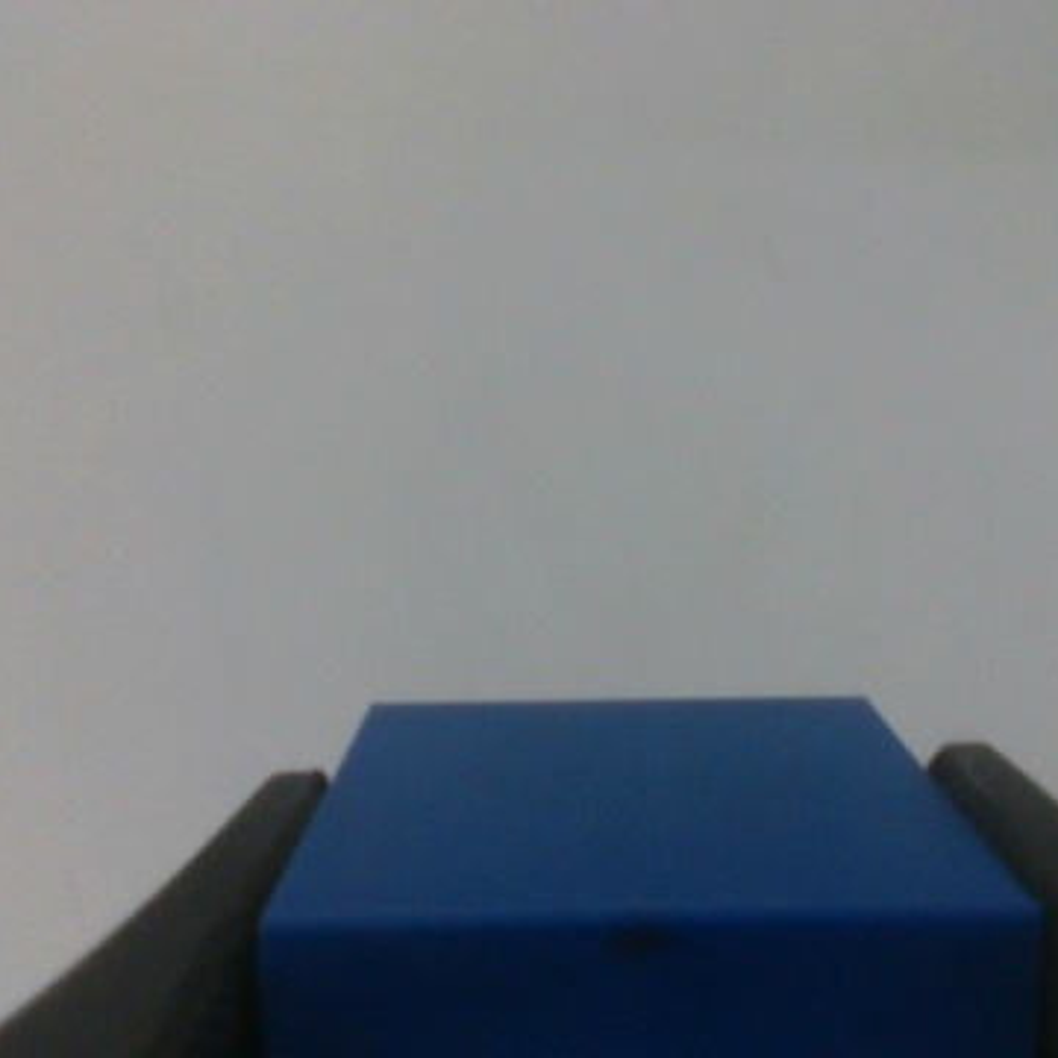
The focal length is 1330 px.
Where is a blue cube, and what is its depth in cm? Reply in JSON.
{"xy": [615, 880], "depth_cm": 9.9}
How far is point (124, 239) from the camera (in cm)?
24.5
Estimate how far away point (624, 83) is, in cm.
24.9
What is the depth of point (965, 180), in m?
0.255
